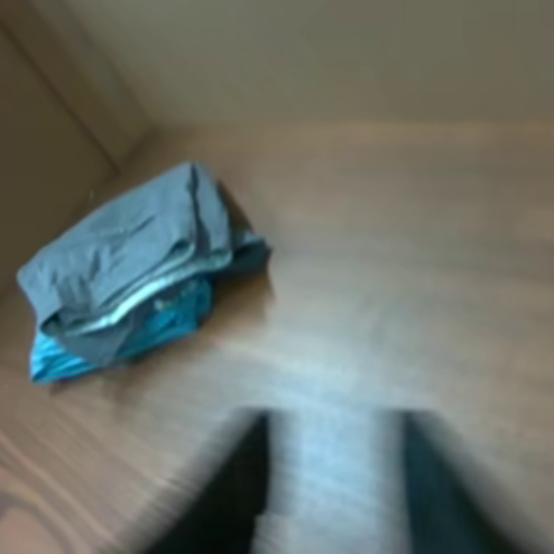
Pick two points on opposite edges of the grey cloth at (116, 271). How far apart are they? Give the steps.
True size ≈ 25.0 cm
Endpoints: (42, 332), (216, 190)
Size in the image = √((216 - 42)² + (332 - 190)²) = 225 px
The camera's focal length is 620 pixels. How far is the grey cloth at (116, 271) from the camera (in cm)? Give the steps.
Distance from the camera = focal length · true size / size in the image = 620 · 25.0 / 225 = 68.9 cm
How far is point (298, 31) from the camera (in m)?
0.780
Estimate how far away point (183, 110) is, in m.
1.074
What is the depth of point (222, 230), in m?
0.704
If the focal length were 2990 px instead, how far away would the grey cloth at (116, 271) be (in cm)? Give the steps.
Distance from the camera = focal length · true size / size in the image = 2990 · 25.0 / 225 = 332.2 cm
